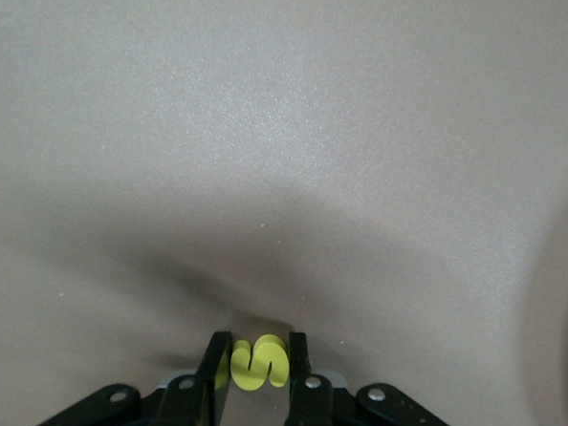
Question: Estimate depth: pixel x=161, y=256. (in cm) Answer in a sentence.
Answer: The z-distance from the camera to pixel x=161, y=256 is 15.1 cm.

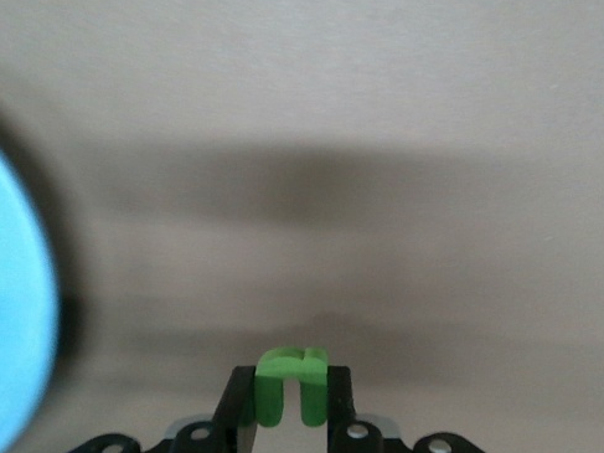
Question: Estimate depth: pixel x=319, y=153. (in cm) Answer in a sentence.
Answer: The z-distance from the camera to pixel x=319, y=153 is 19.1 cm.

